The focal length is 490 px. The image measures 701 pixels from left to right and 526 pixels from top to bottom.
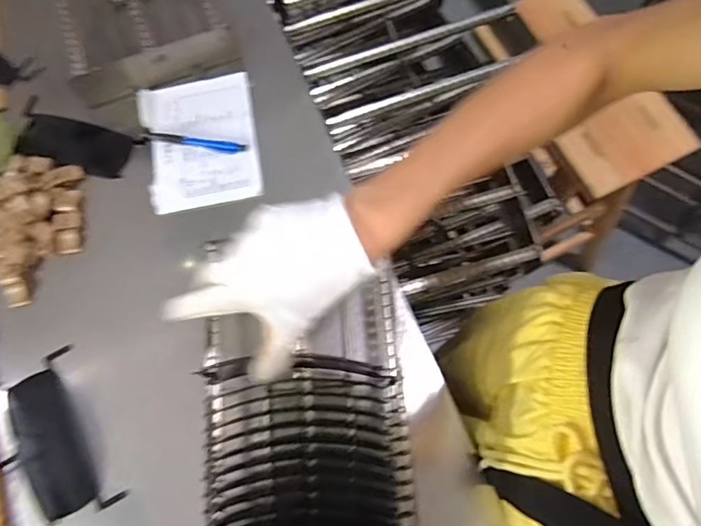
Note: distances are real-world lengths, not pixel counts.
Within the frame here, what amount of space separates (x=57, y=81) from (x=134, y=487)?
518mm

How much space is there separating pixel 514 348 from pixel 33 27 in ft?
2.409

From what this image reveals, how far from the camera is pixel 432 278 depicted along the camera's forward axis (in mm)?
628

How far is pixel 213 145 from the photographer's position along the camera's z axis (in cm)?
60.2

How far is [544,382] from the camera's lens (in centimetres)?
39.6

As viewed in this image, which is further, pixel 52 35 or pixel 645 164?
pixel 645 164

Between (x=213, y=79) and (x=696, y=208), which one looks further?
(x=696, y=208)

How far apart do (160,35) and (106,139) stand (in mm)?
175

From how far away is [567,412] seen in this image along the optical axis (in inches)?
14.54

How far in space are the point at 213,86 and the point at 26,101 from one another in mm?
251

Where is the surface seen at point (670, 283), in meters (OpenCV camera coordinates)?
(0.224, 0.014, 0.354)

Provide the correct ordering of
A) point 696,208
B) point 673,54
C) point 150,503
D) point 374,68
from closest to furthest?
point 673,54
point 150,503
point 374,68
point 696,208

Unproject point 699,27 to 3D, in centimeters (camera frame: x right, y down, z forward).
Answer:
(19.1, -12.9, 27.6)

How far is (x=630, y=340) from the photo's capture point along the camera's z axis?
33.5 cm

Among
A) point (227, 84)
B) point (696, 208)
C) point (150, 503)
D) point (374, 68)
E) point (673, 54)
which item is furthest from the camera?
point (696, 208)

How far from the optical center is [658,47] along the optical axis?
294 millimetres

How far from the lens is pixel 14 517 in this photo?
49.6 cm

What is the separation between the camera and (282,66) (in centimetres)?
65.4

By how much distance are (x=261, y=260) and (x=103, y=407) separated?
321 mm

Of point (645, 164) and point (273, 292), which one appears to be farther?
point (645, 164)

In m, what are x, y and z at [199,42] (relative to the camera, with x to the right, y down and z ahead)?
(-0.186, -0.271, 0.600)

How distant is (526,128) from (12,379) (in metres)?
0.578

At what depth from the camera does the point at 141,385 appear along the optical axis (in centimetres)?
54.7
